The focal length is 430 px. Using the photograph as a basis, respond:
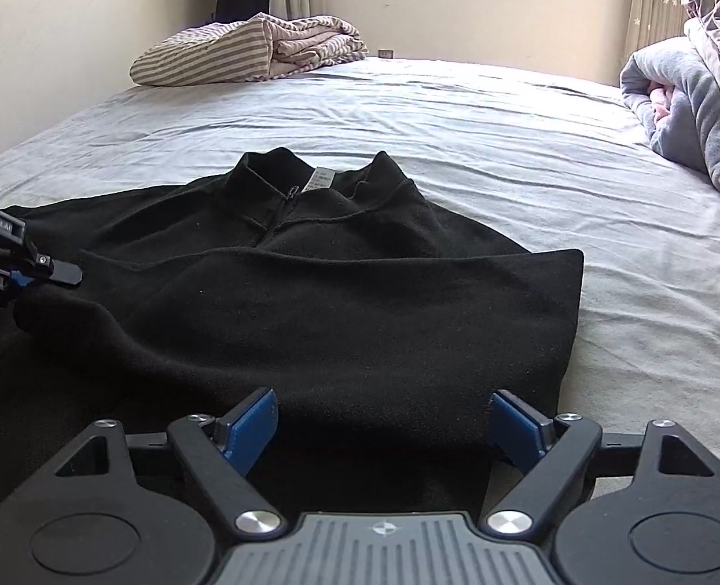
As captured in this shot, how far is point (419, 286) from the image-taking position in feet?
0.94

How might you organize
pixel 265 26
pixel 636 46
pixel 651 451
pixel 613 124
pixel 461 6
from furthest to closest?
1. pixel 461 6
2. pixel 636 46
3. pixel 265 26
4. pixel 613 124
5. pixel 651 451

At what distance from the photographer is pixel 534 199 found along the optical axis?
1.471 feet

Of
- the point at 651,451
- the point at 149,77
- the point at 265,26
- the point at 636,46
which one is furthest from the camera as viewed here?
the point at 636,46

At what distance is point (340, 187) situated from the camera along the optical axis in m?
0.42

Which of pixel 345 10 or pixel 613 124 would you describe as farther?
pixel 345 10

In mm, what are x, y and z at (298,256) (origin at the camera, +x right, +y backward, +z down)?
(-48, -333, -28)

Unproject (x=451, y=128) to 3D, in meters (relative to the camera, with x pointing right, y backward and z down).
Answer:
(0.144, -0.643, -0.263)

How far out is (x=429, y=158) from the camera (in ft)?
1.75

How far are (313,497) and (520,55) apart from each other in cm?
243.4

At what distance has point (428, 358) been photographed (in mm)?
229

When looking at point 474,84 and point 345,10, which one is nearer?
point 474,84

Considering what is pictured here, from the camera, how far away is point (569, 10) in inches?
67.55

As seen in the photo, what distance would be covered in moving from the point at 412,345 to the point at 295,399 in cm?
7.8

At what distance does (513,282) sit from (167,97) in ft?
3.54

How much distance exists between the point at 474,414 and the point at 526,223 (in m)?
0.27

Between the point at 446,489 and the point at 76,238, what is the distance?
0.43 meters

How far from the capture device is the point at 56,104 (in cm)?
137.9

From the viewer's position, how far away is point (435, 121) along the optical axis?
67.1 centimetres

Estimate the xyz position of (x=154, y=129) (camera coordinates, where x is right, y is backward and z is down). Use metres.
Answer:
(-0.417, -0.747, -0.324)

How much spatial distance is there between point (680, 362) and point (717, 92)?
609 millimetres

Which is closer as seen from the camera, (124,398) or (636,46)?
(124,398)

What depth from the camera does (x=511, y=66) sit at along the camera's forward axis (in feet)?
6.64
